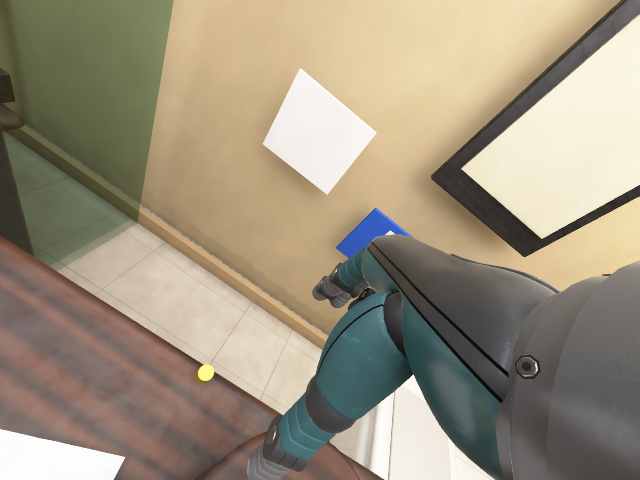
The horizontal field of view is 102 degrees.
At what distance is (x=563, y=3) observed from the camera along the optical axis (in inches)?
25.39

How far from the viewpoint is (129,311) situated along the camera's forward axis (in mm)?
1193

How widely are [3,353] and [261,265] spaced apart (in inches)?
45.03

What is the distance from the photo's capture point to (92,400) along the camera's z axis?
0.410m

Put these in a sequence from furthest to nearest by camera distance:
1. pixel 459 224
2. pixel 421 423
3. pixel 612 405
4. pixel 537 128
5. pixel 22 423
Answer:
pixel 421 423, pixel 459 224, pixel 537 128, pixel 22 423, pixel 612 405

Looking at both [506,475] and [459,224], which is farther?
[459,224]

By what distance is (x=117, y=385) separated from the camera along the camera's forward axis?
1.429 ft

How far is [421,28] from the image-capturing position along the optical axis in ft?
2.454

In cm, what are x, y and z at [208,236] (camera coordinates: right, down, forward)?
(-65.4, -2.1, 152.2)

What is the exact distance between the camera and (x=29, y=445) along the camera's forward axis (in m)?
0.350

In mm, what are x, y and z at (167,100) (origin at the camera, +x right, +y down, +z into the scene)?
(-654, -598, 1113)

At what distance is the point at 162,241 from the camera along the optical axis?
147.9cm

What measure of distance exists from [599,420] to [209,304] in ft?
5.099

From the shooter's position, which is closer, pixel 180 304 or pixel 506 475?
pixel 506 475

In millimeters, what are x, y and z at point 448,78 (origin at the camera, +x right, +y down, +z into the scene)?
(392, -493, 792)

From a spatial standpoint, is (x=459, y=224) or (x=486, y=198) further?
(x=459, y=224)

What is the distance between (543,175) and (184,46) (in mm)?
1285

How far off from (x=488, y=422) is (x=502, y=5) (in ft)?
3.294

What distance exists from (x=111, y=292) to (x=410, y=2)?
5.212 ft

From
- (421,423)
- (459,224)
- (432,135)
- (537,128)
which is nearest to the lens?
(537,128)

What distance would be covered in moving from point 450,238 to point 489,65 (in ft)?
1.967

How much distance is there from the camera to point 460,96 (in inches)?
31.81

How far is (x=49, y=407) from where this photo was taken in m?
0.382
